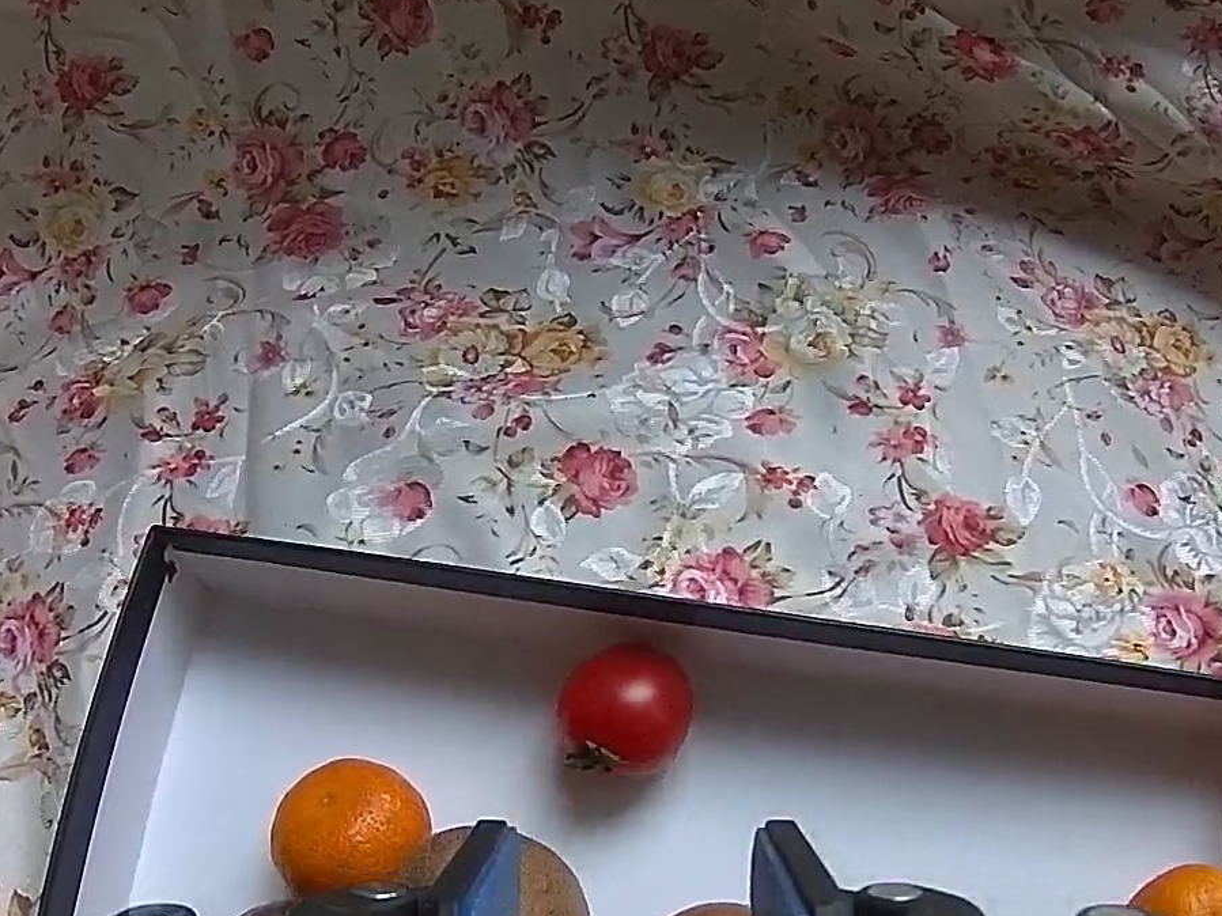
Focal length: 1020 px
Operator: Toward the small orange near (x=354, y=824): must the box near (x=1025, y=780) shift left or right in the frame?
[A] left
[B] right
Robot: [A] left
Operator: The box near (x=1025, y=780): which way does the tomato near (x=625, y=700) have to move to get there, right or left?
[A] left
[B] right
Robot: [B] right
Operator: Is the tomato near (x=625, y=700) too wide for a 6cm grip?
[A] No
[B] Yes
Robot: [A] No
